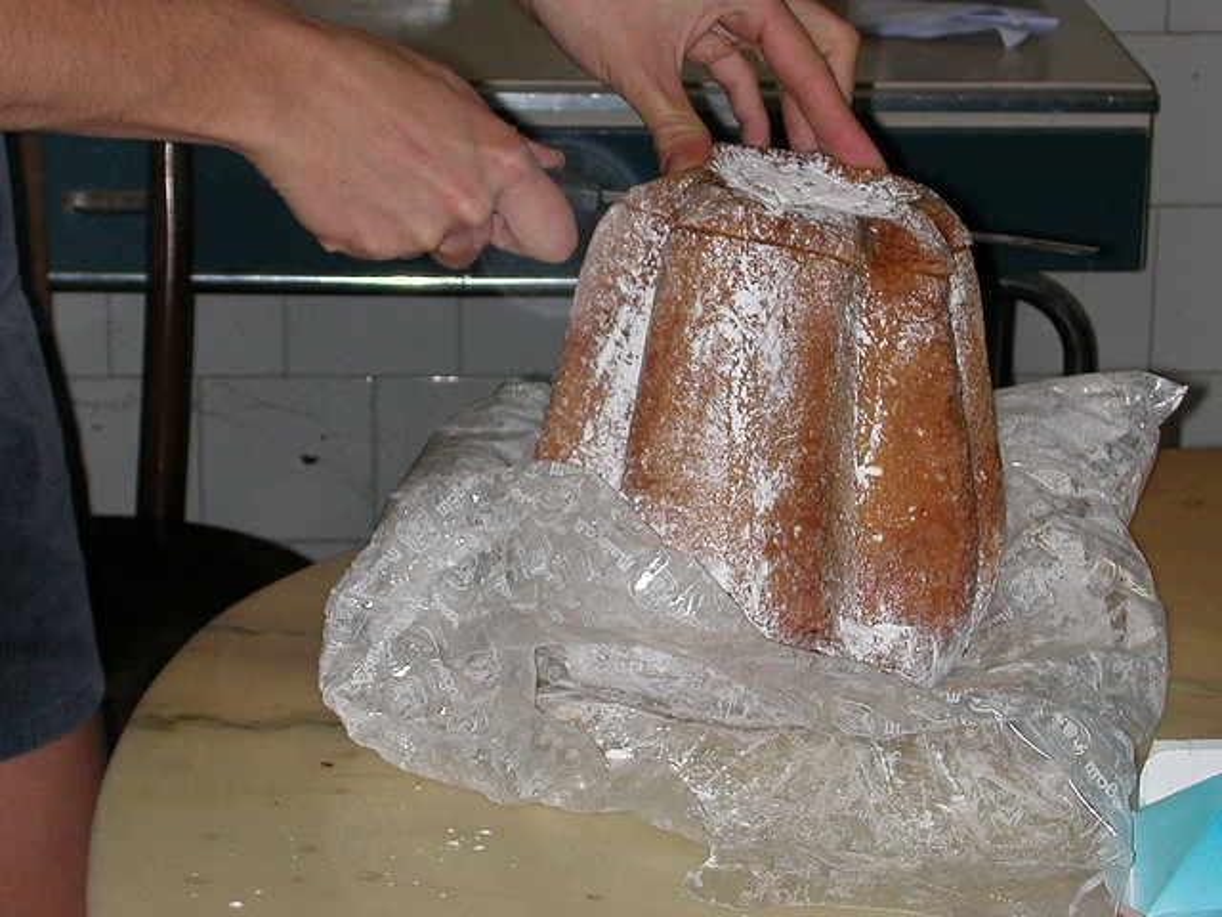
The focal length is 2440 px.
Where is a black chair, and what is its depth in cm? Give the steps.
Location: (153, 541)
Edges: (125, 719), (153, 146)
Span in the image = √((153 - 125)² + (719 - 146)²) = 574 px
Actual span ≈ 42.3 cm
Depth = focal length × actual span / span in the image = 2440 × 42.3 / 574 = 179.8 cm
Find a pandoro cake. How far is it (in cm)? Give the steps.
Location: (797, 398)
Edges: (667, 176), (949, 665)
Span in the image = √((949 - 667)² + (665 - 176)²) = 564 px
Actual span ≈ 27.8 cm
Depth = focal length × actual span / span in the image = 2440 × 27.8 / 564 = 120.3 cm
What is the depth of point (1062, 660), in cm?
117.0
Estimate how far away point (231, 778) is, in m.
1.103
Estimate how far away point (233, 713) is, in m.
1.162
